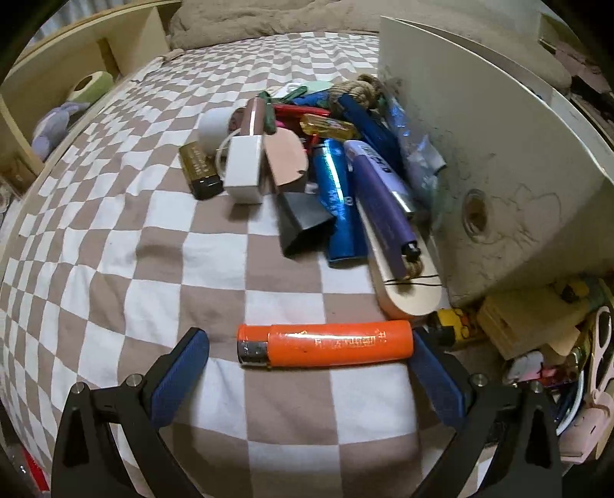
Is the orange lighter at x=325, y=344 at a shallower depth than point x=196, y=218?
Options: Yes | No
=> Yes
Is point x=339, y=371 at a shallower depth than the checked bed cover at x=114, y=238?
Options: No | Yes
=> Yes
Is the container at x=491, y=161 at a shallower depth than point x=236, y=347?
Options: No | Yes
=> Yes
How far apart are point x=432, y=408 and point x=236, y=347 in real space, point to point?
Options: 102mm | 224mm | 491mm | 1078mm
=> 102mm
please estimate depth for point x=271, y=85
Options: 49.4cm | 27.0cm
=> 27.0cm
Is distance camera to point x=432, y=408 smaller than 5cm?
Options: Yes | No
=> No
